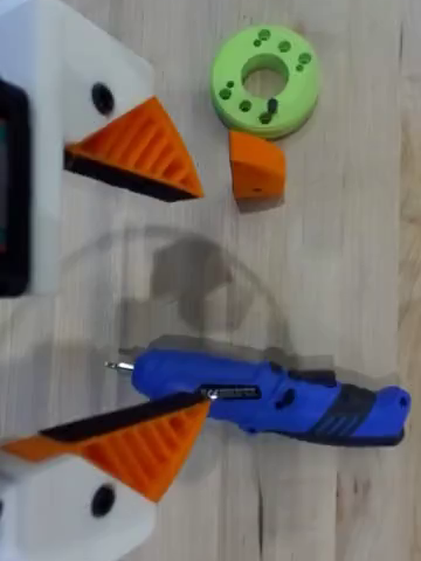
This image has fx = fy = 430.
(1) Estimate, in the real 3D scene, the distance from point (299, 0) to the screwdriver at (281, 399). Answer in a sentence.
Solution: The straight-line distance between point (299, 0) and the screwdriver at (281, 399) is 0.331 m.
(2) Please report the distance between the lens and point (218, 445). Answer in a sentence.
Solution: From the viewpoint of this photo, point (218, 445) is 0.344 m away.
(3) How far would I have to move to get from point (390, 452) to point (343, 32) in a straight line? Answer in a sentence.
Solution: The actual distance between point (390, 452) and point (343, 32) is close to 0.347 m.
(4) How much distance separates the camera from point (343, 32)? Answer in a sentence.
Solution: Seen from the camera, point (343, 32) lies at a depth of 0.362 m.
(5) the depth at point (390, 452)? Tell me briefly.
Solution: The camera is separated from point (390, 452) by 0.331 m.
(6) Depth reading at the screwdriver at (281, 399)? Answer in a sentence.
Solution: From the look of it, the screwdriver at (281, 399) is 0.304 m from the camera.
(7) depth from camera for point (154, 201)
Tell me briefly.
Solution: Along the camera's viewing axis, point (154, 201) is 0.363 m out.
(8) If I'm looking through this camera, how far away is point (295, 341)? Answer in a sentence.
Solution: From the look of it, point (295, 341) is 0.345 m from the camera.
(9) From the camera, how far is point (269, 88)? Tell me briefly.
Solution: Point (269, 88) is at a depth of 0.362 m.
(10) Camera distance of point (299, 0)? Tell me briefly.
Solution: The camera is separated from point (299, 0) by 0.367 m.
